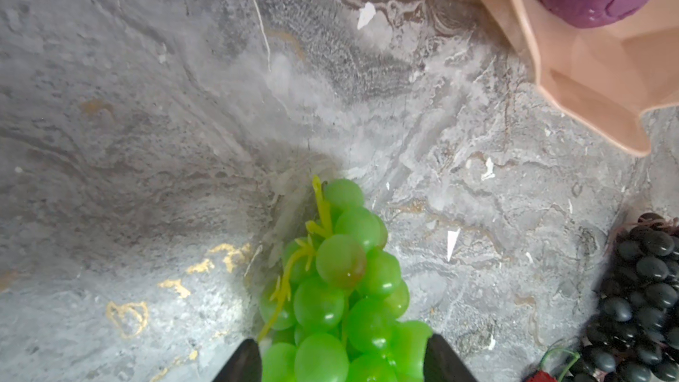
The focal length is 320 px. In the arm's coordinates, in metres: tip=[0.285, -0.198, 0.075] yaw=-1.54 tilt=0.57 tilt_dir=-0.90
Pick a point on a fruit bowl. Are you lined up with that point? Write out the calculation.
Fruit bowl: at (655, 61)
Spot straight below the gripper: (322, 322)
Offset right in the image ≈ 0.208 m
Offset up in the image ≈ 0.097 m
Image right, in the arm's axes = (cos(yaw), sin(yaw)) = (cos(-1.54), sin(-1.54)) = (0.031, -1.000)
Image up, in the arm's axes = (-sin(yaw), cos(yaw)) = (1.000, 0.031)
Move = offset right · image right + offset up · image up = 0.208 · (0.031, -1.000) + 0.097 · (1.000, 0.031) = (0.103, -0.205) m
Goal = tip + move = (0.285, -0.198) + (0.103, -0.205) = (0.388, -0.403) m
Distance to move = √(0.103² + (-0.205)²) = 0.229 m
Lined up (within 0.02 m)? 0.229 ≥ 0.02, so no
